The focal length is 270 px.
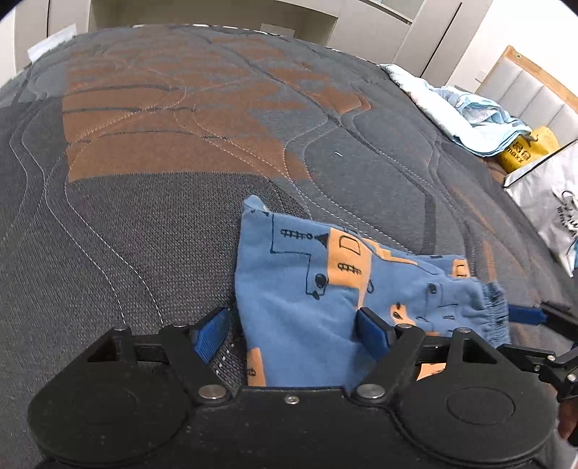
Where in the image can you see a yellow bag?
[524,152]

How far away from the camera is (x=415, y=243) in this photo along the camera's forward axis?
10.55 inches

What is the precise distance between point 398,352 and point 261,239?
0.10 meters

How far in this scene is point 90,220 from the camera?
0.546ft

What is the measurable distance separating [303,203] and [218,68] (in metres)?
0.37

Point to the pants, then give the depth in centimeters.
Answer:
(307,289), 14.7 centimeters

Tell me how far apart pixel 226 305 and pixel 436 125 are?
768 mm

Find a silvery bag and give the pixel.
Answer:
(549, 195)

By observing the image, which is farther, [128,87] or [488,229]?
[488,229]

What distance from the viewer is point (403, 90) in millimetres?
762

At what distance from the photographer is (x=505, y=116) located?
2.264 feet

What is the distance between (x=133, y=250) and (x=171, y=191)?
0.215 feet

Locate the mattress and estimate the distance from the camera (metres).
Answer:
[145,217], 0.186 metres

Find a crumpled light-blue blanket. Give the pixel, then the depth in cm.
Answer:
(466, 115), 76.1 cm

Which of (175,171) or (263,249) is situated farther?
(175,171)

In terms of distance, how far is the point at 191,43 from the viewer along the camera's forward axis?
19.31 inches

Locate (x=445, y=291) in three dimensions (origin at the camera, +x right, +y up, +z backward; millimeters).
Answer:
(124, -35, -193)

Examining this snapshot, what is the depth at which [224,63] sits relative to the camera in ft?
1.43

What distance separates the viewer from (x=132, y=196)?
0.630 feet

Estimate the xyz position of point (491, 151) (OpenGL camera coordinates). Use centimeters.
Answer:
(62.3, 30.7, -63.3)

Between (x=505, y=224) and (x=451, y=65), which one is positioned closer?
(x=505, y=224)

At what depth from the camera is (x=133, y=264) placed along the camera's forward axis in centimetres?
16.2
